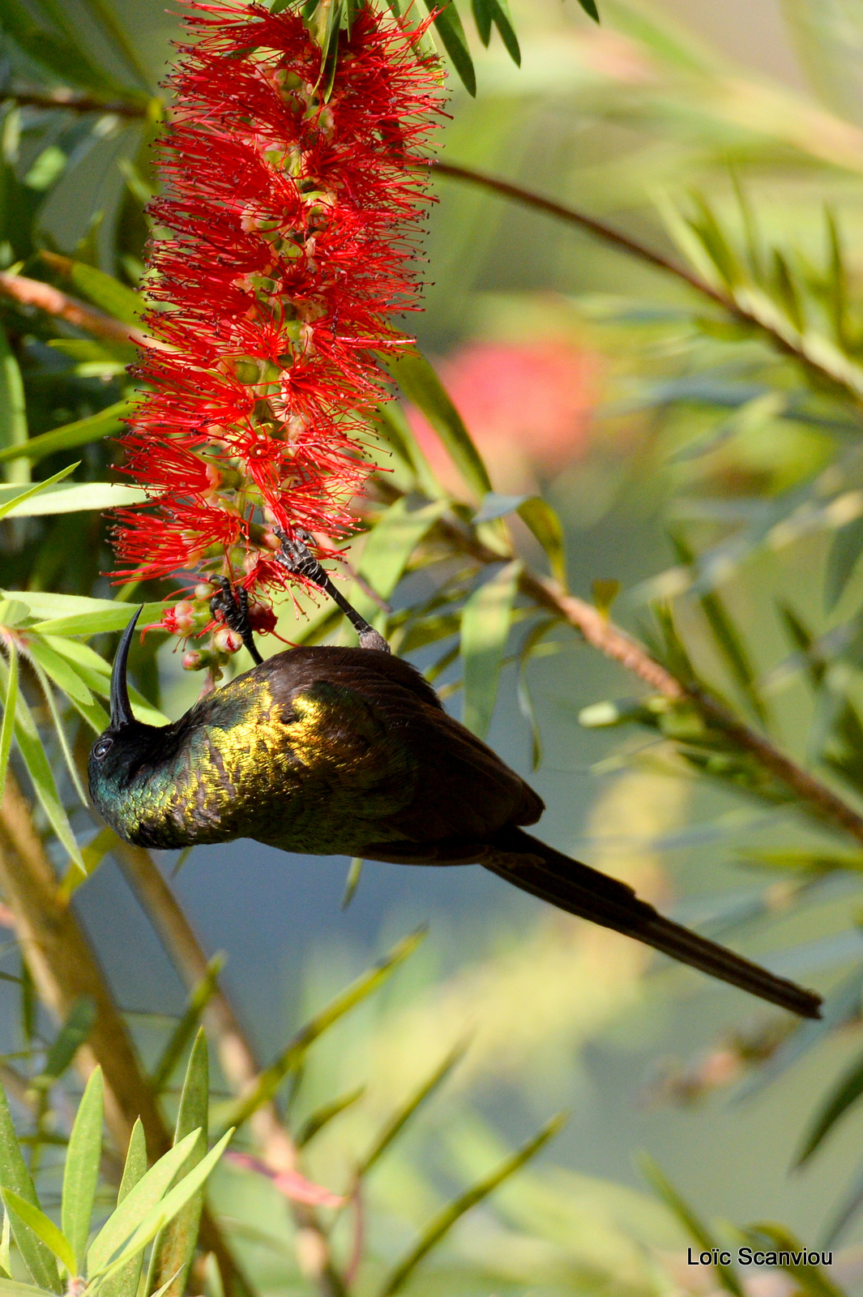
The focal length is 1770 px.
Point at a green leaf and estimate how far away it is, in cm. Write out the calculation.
Position in the image: (319, 1029)
Edge pixels: (226, 1122), (423, 927)
Size in the image = √((423 − 226)² + (1122 − 927)²) = 277 px
True size ≈ 6.2 cm
Distance from the camera = focal length × true size / size in the image = 1770 × 6.2 / 277 = 39.6 cm
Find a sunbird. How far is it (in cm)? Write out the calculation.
Position in the image: (359, 782)
Edge pixels: (110, 689), (821, 1000)
Size in the image = √((821 − 110)² + (1000 − 689)²) = 776 px
True size ≈ 16.1 cm
Distance from the camera = focal length × true size / size in the image = 1770 × 16.1 / 776 = 36.7 cm
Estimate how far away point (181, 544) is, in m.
0.341
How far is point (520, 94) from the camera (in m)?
0.535
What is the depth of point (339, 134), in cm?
32.2
